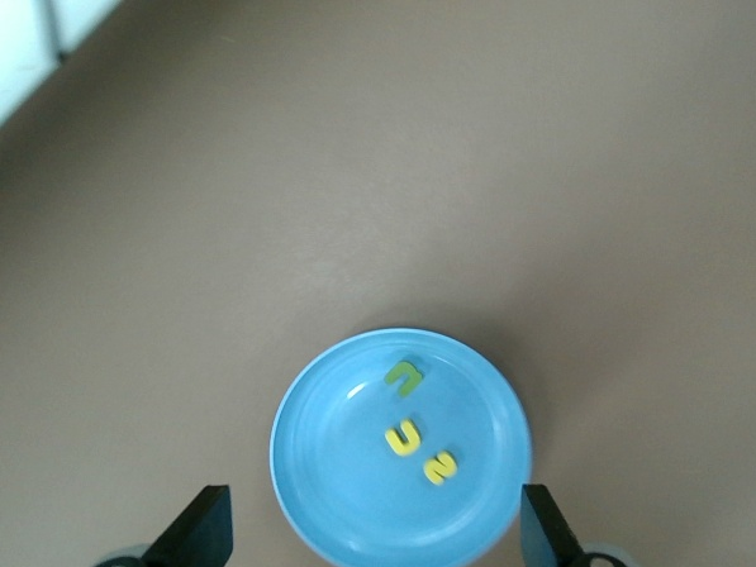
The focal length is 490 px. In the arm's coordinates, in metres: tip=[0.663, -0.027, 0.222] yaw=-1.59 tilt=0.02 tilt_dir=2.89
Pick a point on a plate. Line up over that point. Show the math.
Plate: at (315, 505)
Where the gripper would land: (397, 360)
Error right in the picture ≈ -0.067 m
Error up in the picture ≈ -0.113 m
Picture right, in the arm's axes = (cos(yaw), sin(yaw)) = (cos(-1.59), sin(-1.59)) = (-0.019, -1.000)
Picture up, in the arm's axes = (-sin(yaw), cos(yaw)) = (1.000, -0.019)
Move = error right × picture right + error up × picture up = -0.067 × (-0.019, -1.000) + (-0.113) × (1.000, -0.019) = (-0.112, 0.069) m
Target = tip + move = (0.663, -0.027) + (-0.112, 0.069) = (0.551, 0.042) m
Distance to move = √((-0.112)² + 0.069²) = 0.132 m
Already lined up (within 0.02 m)? 0.132 ≥ 0.02, so no
